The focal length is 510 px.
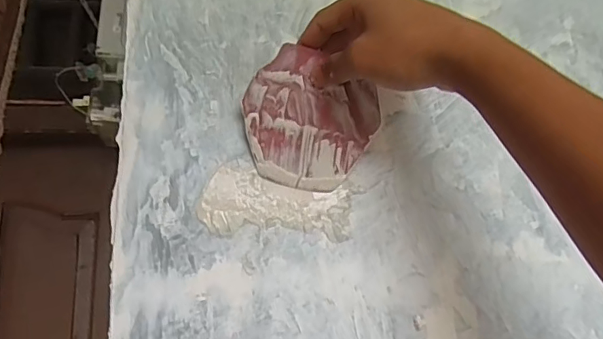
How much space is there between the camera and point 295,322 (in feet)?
1.160

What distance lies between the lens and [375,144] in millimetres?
395

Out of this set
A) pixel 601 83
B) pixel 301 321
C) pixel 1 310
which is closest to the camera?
pixel 301 321

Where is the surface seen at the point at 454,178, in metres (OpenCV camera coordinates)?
(0.120, 0.007, 0.395)

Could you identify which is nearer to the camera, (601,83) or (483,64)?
(483,64)

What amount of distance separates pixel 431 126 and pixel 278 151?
126 mm

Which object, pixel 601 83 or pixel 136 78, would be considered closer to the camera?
pixel 136 78

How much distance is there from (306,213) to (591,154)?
0.197 meters

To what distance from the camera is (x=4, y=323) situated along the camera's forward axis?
87.0 centimetres

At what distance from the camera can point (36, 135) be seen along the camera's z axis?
36.01 inches

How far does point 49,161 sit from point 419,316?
2.629 feet

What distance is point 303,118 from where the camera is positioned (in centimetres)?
37.8

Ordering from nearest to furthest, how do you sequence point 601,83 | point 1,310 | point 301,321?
point 301,321 < point 601,83 < point 1,310

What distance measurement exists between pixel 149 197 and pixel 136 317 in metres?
0.083

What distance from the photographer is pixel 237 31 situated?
40.8 centimetres

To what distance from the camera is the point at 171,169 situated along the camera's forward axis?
0.372m

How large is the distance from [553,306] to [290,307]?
196 millimetres

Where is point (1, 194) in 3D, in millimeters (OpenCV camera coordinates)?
(-531, 45, 895)

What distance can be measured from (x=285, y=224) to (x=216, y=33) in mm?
164

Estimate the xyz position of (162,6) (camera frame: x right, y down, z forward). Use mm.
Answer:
(-112, -131, 406)

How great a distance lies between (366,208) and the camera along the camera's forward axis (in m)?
0.381

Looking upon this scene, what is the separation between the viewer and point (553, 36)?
1.431 ft

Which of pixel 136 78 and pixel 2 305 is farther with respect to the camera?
pixel 2 305
